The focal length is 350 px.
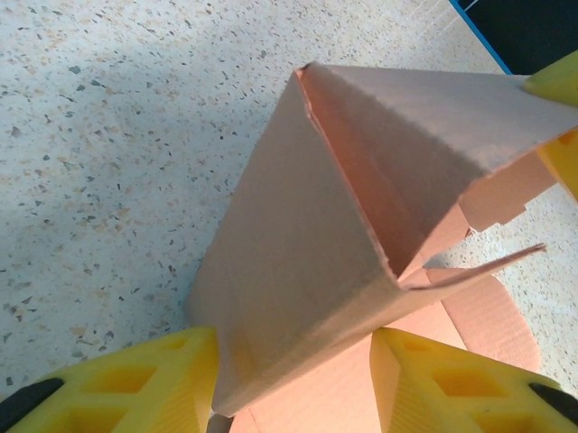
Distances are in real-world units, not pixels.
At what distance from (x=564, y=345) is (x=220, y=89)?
0.324 m

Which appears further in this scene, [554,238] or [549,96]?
[554,238]

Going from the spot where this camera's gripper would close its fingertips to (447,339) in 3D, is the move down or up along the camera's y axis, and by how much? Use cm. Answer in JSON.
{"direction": "down", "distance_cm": 3.6}

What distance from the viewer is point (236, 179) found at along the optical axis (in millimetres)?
169

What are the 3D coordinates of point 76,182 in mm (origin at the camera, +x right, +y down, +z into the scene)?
(-79, -12, 129)

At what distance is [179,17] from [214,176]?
96mm

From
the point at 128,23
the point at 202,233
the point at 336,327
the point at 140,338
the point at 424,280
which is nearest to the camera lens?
the point at 336,327

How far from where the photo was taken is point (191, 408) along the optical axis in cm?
7.4

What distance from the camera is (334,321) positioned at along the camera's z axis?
0.064 meters

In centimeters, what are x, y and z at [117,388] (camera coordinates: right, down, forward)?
(-3.5, 3.5, 7.1)

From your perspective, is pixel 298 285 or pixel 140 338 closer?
pixel 298 285

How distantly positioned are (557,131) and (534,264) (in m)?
0.302

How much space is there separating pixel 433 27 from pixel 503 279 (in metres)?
0.295

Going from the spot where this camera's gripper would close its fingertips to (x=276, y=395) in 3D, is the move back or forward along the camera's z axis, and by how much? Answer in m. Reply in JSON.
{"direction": "forward", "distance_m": 0.046}

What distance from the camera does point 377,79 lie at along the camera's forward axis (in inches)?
2.57

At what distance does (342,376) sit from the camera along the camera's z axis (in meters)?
0.159

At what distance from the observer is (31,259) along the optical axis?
113 mm

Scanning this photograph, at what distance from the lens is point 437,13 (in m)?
0.428

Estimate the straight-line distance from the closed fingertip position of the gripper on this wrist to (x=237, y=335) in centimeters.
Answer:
1.6

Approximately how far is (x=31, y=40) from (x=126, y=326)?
0.121 metres

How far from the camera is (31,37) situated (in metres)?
0.141

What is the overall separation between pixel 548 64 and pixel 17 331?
66.5cm

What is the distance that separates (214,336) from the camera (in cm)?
9.0

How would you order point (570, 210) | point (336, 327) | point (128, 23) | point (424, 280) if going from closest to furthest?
point (336, 327) → point (128, 23) → point (424, 280) → point (570, 210)

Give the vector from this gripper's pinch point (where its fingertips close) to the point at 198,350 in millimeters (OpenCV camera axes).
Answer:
(-21, -5, -16)

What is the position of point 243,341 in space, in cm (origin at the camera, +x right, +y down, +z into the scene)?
(-1.2, 3.3, 9.2)

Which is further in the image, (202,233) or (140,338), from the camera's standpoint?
(202,233)
